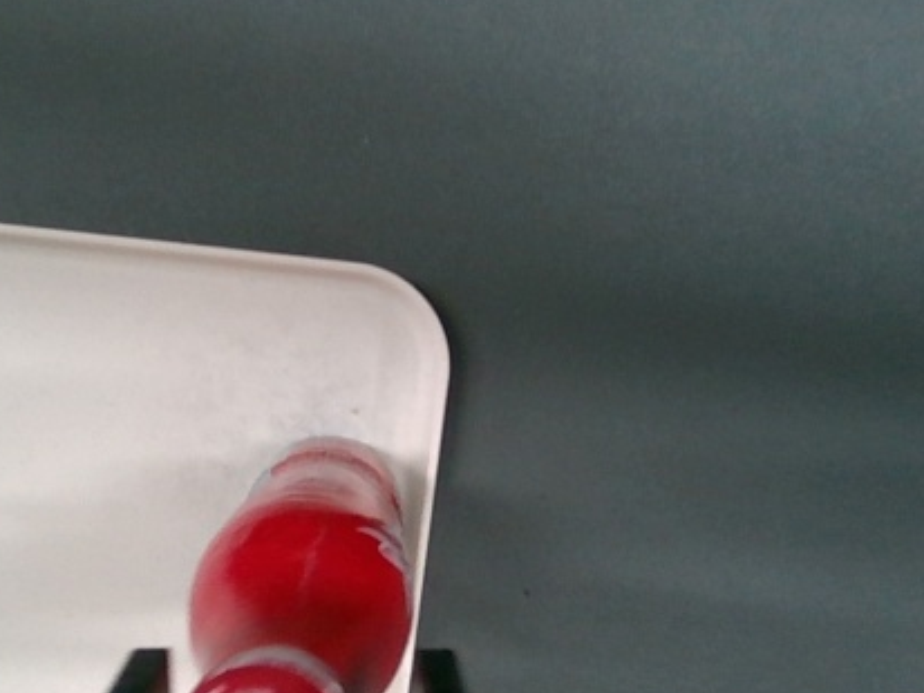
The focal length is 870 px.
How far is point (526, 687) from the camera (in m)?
0.311
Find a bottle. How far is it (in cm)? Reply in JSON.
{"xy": [303, 600], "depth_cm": 16.9}
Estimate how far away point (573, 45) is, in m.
0.294
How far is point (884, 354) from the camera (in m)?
0.300
